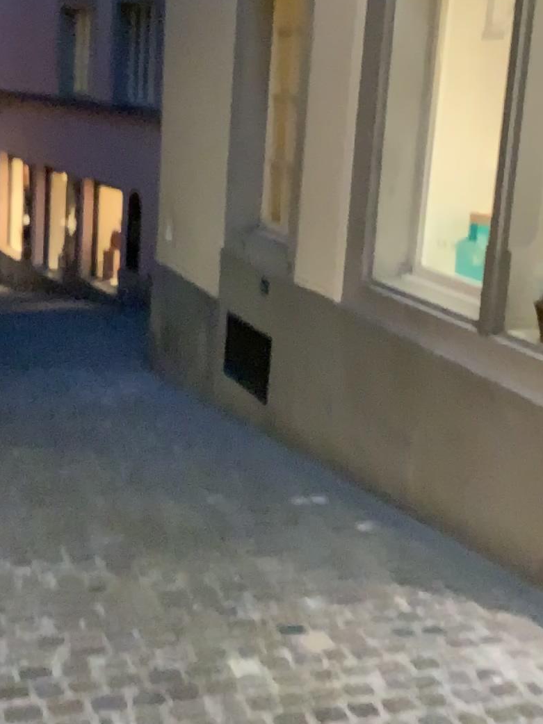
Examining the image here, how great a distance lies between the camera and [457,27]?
4489 mm

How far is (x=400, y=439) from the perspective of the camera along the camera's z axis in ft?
15.6

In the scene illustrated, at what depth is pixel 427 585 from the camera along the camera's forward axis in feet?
12.6

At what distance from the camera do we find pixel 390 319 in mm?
4867

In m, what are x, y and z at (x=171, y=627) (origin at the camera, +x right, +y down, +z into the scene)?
(-0.30, 0.80, 3.41)

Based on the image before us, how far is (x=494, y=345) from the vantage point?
13.7ft

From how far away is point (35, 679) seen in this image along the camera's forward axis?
301 centimetres

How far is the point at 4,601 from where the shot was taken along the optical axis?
3.57 meters

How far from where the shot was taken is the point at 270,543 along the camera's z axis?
427cm

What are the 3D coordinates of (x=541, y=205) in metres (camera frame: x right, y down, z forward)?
(0.98, -0.57, 4.03)

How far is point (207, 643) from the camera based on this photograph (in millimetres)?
3304

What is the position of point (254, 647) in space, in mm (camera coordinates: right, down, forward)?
(-49, 824, 3280)
